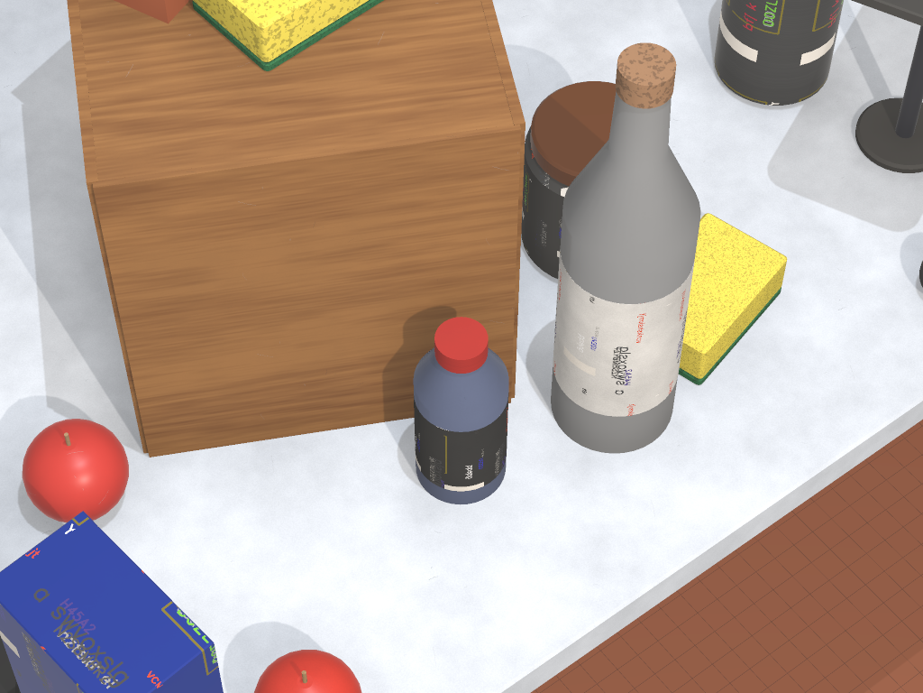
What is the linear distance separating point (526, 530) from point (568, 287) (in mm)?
160

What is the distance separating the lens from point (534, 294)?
1.38m

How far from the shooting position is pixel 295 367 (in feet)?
4.14

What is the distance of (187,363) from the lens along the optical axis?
1239 mm

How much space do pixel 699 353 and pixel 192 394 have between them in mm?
309

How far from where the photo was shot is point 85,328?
1.37 metres

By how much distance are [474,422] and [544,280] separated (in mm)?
196

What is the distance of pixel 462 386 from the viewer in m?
1.21

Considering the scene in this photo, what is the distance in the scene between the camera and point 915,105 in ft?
4.68

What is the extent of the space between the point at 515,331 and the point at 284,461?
16.3 centimetres

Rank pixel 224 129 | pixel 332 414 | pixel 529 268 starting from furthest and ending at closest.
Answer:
pixel 529 268 > pixel 332 414 > pixel 224 129

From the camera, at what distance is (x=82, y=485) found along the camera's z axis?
124.0cm

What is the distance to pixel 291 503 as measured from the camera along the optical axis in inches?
50.75

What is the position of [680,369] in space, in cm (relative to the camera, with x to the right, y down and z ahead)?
(13.7, 1.4, 134.1)

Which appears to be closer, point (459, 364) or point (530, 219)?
point (459, 364)

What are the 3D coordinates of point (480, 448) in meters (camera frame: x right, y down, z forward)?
(0.011, 0.059, 1.244)

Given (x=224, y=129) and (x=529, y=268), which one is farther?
(x=529, y=268)

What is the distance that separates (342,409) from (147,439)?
0.391 feet

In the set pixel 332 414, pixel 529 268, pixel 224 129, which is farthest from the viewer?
pixel 529 268

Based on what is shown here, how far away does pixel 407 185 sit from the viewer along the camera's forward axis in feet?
3.77

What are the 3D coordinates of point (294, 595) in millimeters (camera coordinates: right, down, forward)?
(-97, 145, 1252)

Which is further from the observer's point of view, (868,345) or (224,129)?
(868,345)

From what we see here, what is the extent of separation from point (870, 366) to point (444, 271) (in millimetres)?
304
